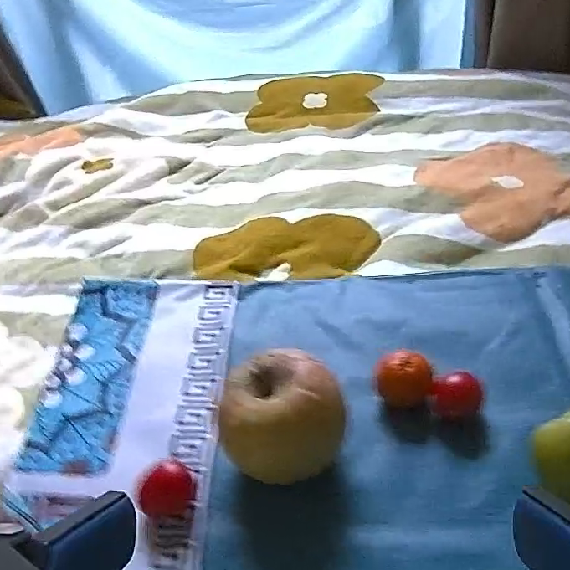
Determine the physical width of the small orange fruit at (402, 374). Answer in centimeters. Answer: 3.5
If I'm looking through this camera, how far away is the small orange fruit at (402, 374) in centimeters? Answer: 36.5
